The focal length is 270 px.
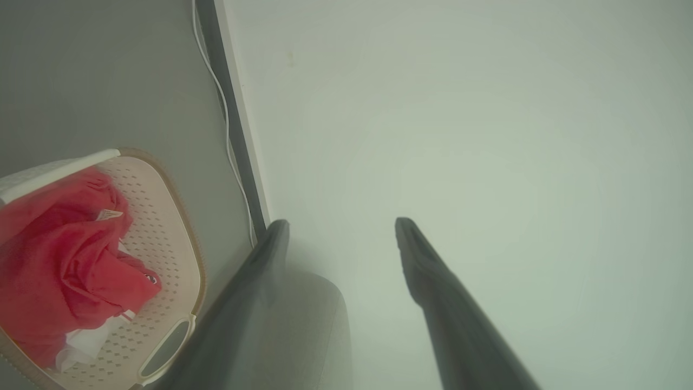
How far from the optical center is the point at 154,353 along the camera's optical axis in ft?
1.212

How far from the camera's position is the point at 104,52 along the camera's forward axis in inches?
15.86

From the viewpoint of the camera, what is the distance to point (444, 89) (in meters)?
0.580

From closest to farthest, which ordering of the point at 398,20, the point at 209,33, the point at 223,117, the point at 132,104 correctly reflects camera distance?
the point at 132,104
the point at 398,20
the point at 209,33
the point at 223,117

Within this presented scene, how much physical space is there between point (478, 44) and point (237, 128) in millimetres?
617

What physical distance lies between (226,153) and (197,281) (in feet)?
1.333

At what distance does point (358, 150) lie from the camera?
2.280 feet

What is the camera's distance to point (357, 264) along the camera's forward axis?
0.899 m

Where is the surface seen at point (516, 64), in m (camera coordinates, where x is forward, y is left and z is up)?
(0.529, -0.348, 0.292)

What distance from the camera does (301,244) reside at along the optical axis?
911 mm

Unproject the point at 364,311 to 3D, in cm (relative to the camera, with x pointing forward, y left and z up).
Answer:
(101.4, -6.5, -40.8)

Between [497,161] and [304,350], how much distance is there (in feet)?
2.098

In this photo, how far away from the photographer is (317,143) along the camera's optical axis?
27.95 inches

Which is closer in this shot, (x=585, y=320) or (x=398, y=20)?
(x=398, y=20)

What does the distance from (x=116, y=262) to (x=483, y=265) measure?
856 mm

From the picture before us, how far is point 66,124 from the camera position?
0.358 meters

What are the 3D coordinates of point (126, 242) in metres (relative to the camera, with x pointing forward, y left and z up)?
(0.434, 0.377, -0.064)

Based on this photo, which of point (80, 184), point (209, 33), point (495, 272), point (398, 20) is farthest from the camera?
point (495, 272)

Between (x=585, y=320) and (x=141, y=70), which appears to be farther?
(x=585, y=320)

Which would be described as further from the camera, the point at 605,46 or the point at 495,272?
the point at 495,272

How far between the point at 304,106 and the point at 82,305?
0.566 m

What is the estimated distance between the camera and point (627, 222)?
63.8cm

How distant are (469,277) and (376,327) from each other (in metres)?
0.441
